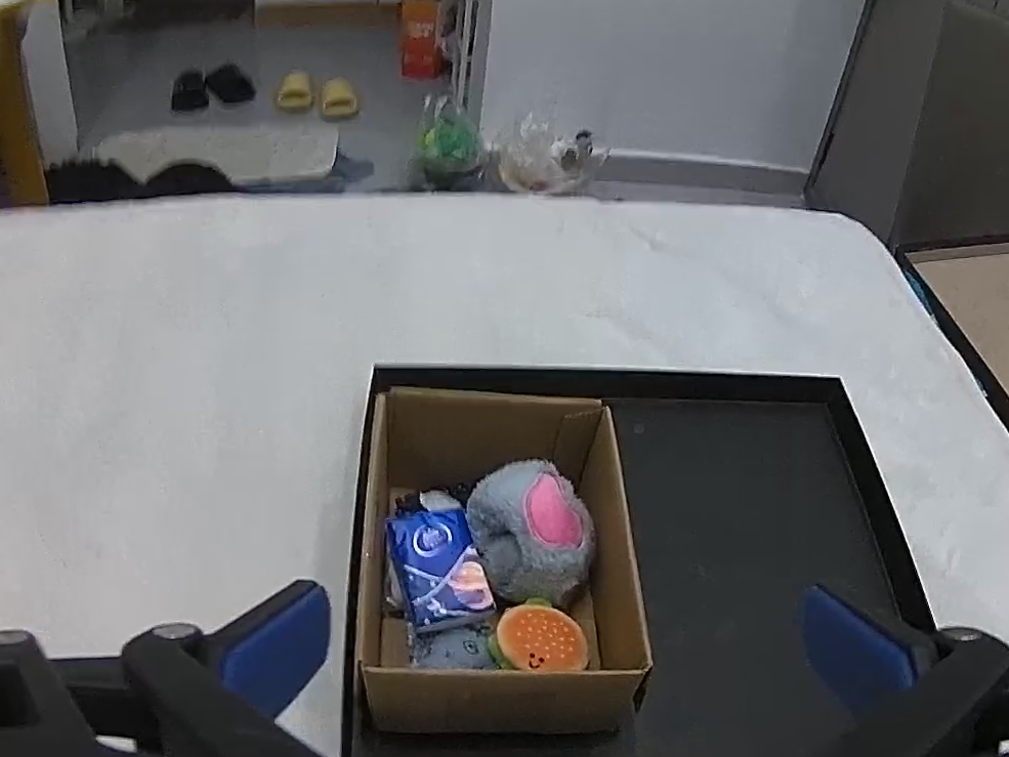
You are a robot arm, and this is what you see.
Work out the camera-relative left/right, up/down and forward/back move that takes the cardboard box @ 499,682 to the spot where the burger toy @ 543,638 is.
18 millimetres to the right / 2 millimetres up / 63 millimetres forward
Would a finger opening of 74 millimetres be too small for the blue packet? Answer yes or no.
no
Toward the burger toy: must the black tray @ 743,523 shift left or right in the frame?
left
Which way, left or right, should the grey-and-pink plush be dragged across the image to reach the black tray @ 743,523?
right
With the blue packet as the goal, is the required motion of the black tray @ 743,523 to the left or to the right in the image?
left
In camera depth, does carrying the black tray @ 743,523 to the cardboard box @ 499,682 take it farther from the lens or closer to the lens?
closer
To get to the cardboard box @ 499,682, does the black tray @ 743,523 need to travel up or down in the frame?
down
